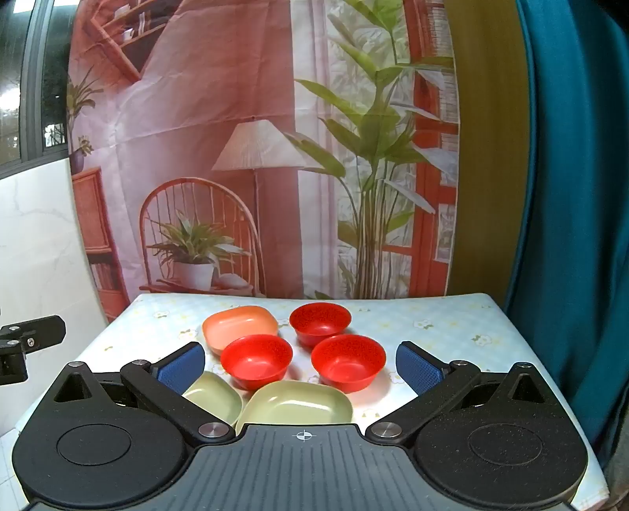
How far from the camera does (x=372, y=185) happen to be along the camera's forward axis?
0.659 meters

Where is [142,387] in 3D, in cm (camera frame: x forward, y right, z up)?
(6.9, -4.4, -3.2)

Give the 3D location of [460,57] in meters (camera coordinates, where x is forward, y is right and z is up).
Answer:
(0.479, 0.381, 0.520)

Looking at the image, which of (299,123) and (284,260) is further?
(284,260)

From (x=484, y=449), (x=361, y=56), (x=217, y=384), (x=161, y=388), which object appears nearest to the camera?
(x=484, y=449)

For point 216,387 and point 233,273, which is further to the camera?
point 233,273

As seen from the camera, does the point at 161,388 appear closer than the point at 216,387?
Yes

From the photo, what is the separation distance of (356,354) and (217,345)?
0.267m

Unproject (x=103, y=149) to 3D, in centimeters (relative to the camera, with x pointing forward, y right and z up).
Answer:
(72.8, -64.1, 40.5)

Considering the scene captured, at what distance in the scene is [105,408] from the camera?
0.055 m

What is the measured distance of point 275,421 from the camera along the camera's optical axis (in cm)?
38.2

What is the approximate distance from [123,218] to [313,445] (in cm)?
98.5

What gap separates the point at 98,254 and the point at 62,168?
0.417 meters

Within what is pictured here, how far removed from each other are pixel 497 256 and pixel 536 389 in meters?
0.814

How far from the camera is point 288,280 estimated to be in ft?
2.658

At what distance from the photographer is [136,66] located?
605 mm

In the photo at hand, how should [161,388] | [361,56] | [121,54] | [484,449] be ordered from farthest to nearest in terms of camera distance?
1. [121,54]
2. [361,56]
3. [161,388]
4. [484,449]

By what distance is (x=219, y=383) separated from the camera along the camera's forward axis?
430 mm

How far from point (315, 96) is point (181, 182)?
0.421 meters

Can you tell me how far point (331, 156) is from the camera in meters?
0.650

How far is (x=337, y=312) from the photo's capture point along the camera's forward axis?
0.584 metres

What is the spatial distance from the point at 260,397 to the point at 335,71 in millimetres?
681

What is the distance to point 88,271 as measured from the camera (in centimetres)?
103.8
